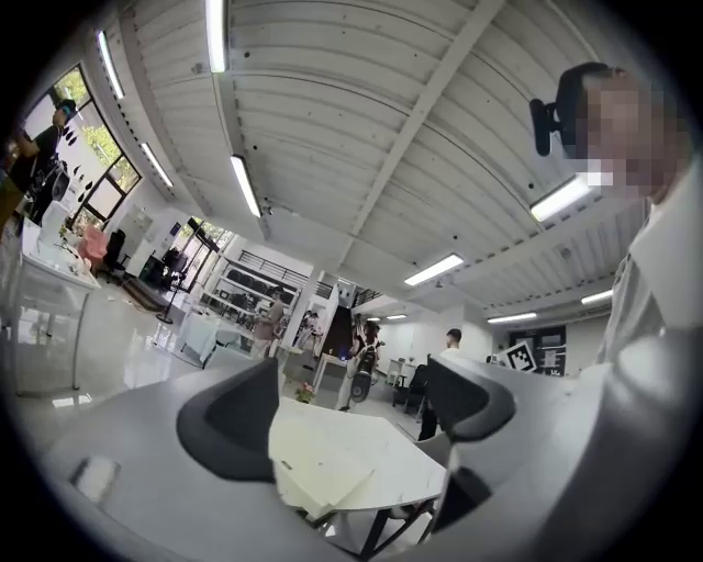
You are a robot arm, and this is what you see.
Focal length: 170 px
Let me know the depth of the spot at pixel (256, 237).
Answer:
12.3 feet
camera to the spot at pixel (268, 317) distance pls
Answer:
7.8 feet
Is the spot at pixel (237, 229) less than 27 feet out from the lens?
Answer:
yes
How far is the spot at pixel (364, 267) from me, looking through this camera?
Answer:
13.0 feet
